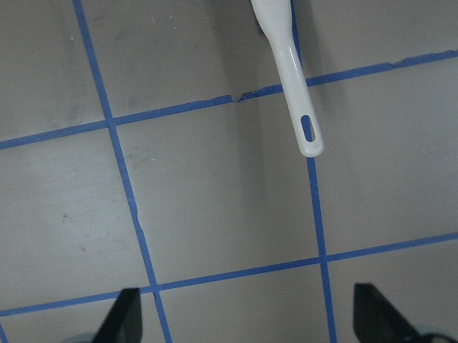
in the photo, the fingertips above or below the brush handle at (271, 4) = below
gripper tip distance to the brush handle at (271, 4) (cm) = 29.1
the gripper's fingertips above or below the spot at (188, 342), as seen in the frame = above
